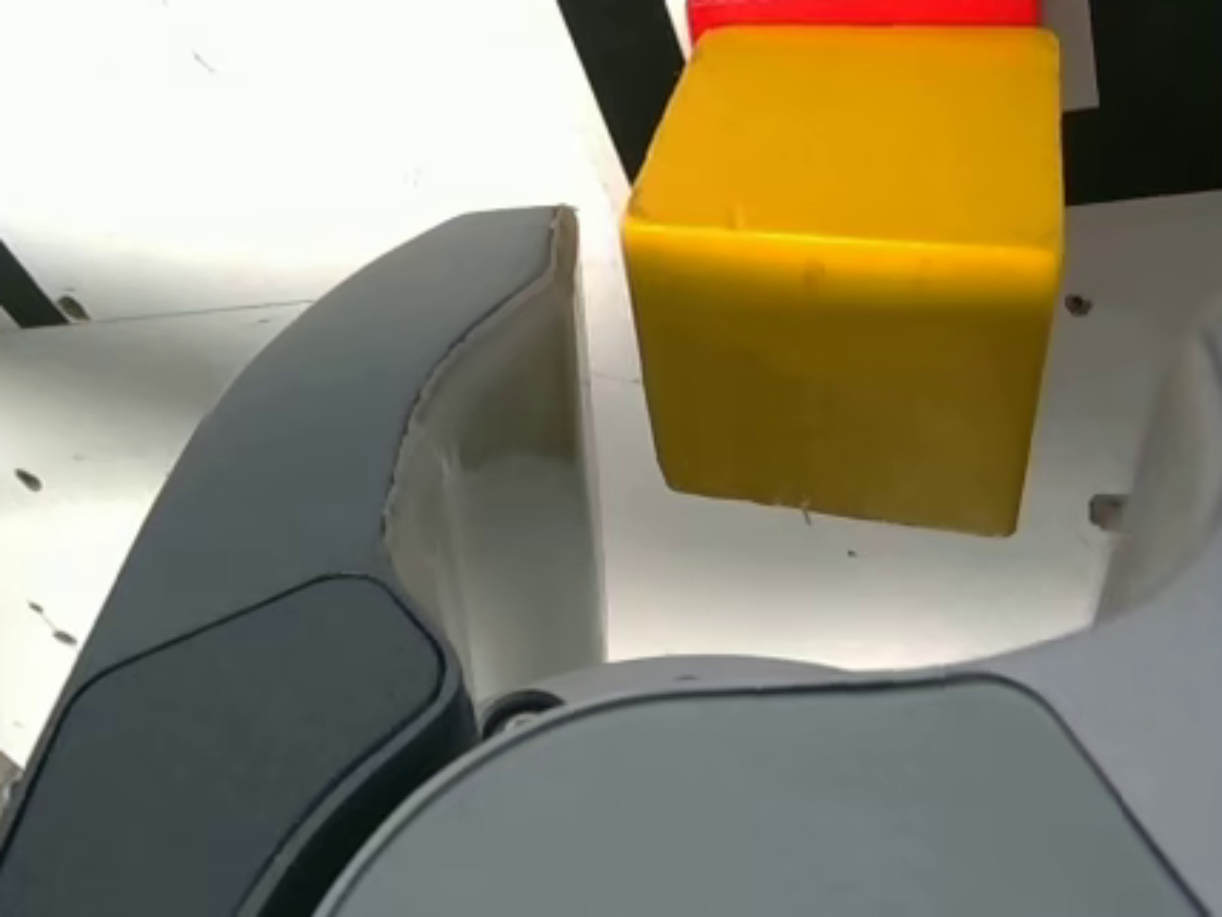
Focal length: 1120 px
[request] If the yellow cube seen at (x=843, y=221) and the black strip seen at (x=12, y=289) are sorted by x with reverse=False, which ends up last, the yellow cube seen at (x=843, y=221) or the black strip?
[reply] the yellow cube
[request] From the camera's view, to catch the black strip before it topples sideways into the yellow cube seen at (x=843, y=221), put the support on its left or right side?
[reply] right
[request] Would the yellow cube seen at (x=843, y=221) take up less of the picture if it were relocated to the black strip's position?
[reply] yes
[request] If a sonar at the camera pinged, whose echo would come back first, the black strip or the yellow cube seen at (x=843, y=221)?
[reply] the yellow cube
